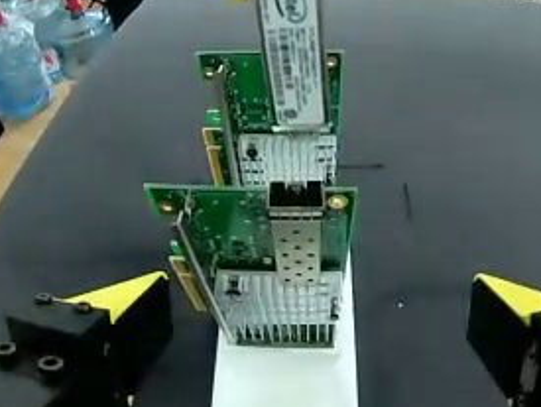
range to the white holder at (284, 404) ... 21.3 centimetres
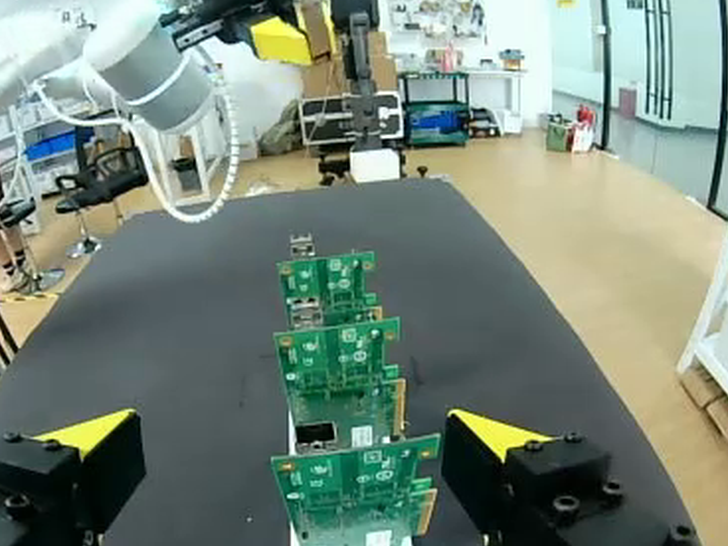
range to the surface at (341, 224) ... 67.6 centimetres
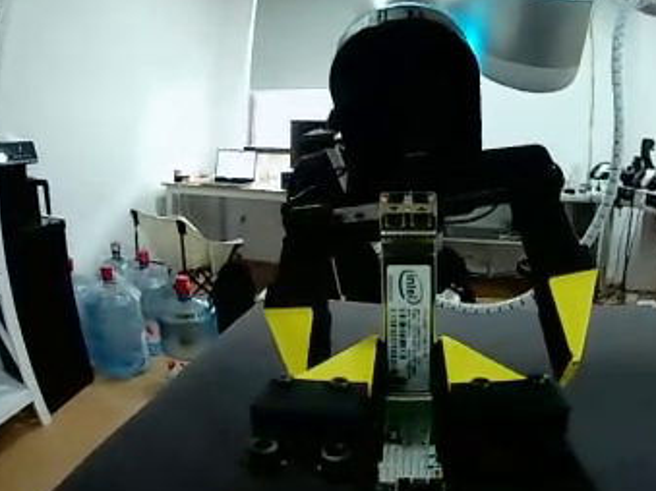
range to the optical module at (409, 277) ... 9.9 centimetres
